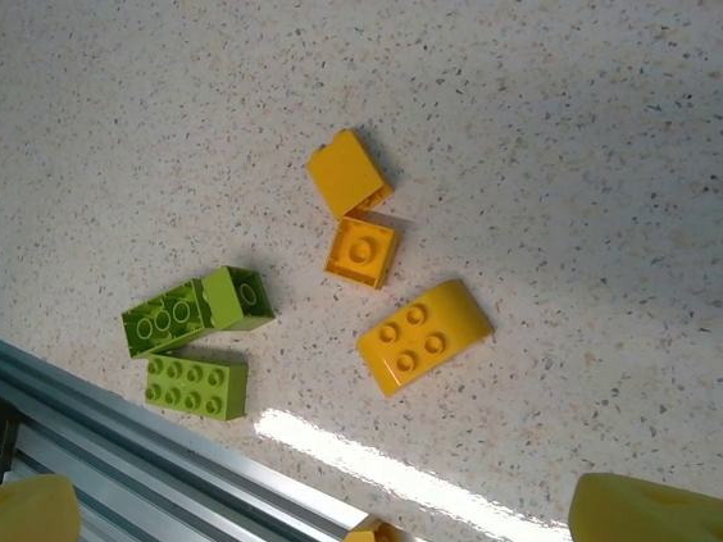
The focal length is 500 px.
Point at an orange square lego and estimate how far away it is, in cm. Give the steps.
Pixel: (351, 185)
Edge pixels: (325, 146), (368, 209)
Apparent size = sqrt((368 - 325)**2 + (209 - 146)**2) = 76 px
Physical size ~ 4.0 cm
Distance = focal length * physical size / apparent size = 500 * 4.0 / 76 = 26.3 cm
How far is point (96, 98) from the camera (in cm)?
37.7
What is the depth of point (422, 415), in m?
0.254
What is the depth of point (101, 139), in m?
0.373
